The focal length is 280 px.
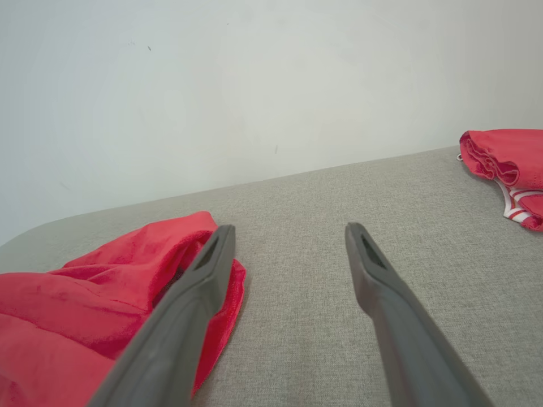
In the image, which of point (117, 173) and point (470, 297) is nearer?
point (470, 297)

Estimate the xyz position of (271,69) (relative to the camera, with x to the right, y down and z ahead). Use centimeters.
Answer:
(0.0, -25.5, 55.0)

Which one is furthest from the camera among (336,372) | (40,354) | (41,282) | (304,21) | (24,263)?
(304,21)

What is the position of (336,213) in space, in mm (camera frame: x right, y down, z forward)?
(72, 11, 304)

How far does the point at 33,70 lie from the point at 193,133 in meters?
0.37

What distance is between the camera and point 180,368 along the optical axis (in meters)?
0.06

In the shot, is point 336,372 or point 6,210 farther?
point 6,210

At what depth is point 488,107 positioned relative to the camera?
497mm

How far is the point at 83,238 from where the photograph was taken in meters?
0.44

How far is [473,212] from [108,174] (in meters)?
0.77

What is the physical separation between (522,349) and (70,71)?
831mm

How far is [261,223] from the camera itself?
0.33 m

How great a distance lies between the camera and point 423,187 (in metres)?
0.31

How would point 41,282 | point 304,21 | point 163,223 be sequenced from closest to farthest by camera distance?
point 41,282 → point 163,223 → point 304,21

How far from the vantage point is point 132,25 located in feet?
1.85

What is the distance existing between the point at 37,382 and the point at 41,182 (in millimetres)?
777

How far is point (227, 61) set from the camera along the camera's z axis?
0.56m

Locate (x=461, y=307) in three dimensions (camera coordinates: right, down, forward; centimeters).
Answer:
(12.9, 7.1, 17.2)

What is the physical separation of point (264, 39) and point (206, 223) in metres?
0.41

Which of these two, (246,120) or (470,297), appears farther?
(246,120)

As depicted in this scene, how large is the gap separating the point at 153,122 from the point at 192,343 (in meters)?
0.66

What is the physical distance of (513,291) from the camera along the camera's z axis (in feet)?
0.56

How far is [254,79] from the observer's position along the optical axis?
1.852ft
